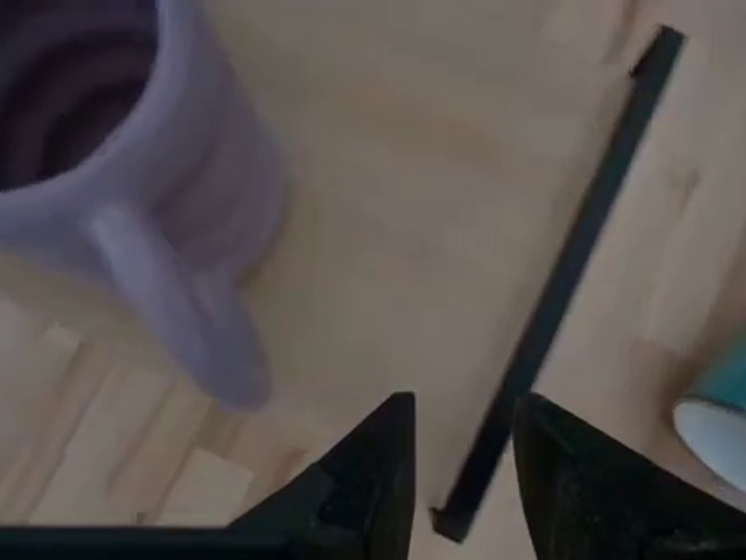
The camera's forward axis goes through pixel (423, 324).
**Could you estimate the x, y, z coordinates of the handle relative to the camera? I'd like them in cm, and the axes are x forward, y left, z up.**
13.3, 6.3, 1.1

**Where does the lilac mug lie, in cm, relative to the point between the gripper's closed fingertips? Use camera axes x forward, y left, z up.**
6.2, 13.6, 8.5

